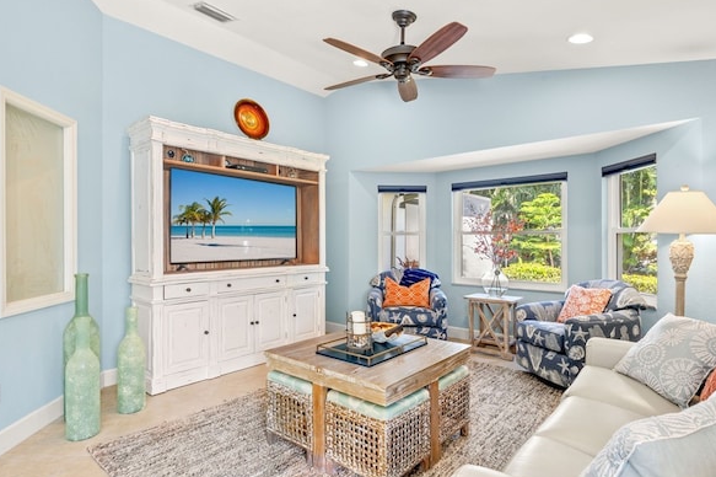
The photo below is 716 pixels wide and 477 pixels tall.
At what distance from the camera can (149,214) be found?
11.2 feet

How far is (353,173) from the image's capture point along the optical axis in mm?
5435

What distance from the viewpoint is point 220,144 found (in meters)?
3.85

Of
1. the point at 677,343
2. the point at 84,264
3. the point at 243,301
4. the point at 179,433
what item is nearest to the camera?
the point at 677,343

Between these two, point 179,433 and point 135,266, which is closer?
point 179,433

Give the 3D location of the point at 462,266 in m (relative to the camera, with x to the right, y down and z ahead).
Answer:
(1.35, 0.36, 5.42)

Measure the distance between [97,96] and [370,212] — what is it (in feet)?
10.6

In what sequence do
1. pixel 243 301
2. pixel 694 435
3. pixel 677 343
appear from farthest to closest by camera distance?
pixel 243 301 > pixel 677 343 > pixel 694 435

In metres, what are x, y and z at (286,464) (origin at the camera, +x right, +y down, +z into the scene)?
(-0.39, 1.25, 2.30)

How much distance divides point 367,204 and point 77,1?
11.5 ft

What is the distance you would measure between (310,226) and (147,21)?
98.7 inches

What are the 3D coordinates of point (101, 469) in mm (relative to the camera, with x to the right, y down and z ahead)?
(-1399, 1255, 2254)

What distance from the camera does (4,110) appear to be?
8.12 ft

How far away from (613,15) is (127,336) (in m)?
3.79

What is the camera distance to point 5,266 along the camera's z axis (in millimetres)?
2505

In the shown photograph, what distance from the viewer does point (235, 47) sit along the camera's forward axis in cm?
430

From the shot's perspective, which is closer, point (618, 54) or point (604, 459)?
point (604, 459)

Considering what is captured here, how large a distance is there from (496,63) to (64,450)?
4136 mm

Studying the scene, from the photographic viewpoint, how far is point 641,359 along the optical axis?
7.46 feet

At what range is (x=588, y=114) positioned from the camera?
370 centimetres

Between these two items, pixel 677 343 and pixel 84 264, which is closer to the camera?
pixel 677 343

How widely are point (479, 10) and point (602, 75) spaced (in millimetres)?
1692

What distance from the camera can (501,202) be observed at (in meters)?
5.17
